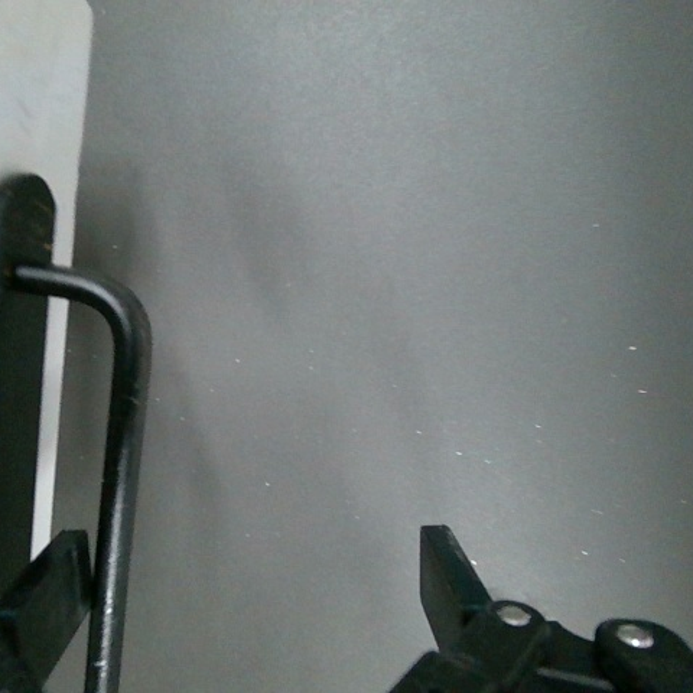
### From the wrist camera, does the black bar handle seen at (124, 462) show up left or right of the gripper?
Confirmed: left.

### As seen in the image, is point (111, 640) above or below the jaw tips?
Point (111, 640) appears below the jaw tips in the image.

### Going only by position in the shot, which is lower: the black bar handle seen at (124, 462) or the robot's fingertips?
In the shot, the robot's fingertips appear lower than the black bar handle seen at (124, 462).

